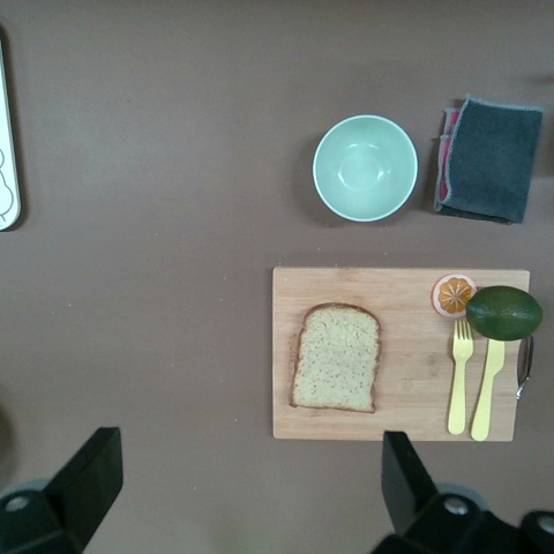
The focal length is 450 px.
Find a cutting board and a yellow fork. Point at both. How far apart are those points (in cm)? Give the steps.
Cutting board: at (414, 374), depth ≈ 59.5 cm
Yellow fork: at (463, 337), depth ≈ 57.5 cm
Gap in the image plane ≈ 7.7 cm
Depth gap = 59.5 − 57.5 = 2.0 cm
Straight-line distance = √(gap in the image plane² + depth gap²) = √(7.7² + 2.0²) = 8.0 cm
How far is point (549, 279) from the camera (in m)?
0.579
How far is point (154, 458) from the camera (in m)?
0.642
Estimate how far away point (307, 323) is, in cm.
58.5
